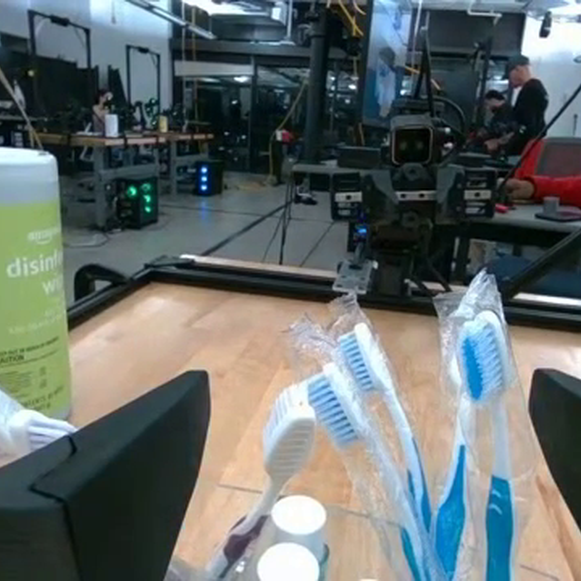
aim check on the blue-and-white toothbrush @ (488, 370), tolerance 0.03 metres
no
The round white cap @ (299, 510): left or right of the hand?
left
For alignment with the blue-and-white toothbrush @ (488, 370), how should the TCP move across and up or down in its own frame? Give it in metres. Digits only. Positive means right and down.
[0.047, 0.029]
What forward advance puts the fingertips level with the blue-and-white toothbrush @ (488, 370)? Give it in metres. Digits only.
0.061
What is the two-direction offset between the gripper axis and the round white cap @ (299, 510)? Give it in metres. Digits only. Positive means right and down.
[-0.018, 0.100]
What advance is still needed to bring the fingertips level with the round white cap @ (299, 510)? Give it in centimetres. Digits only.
7.4
